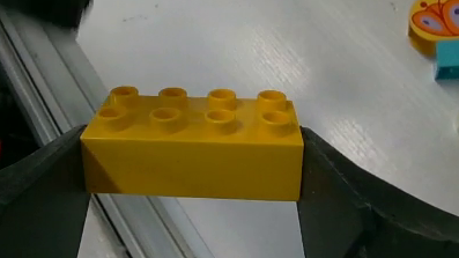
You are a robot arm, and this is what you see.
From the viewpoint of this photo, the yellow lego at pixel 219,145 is 126 millimeters away.
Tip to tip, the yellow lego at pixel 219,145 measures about 62 millimeters.
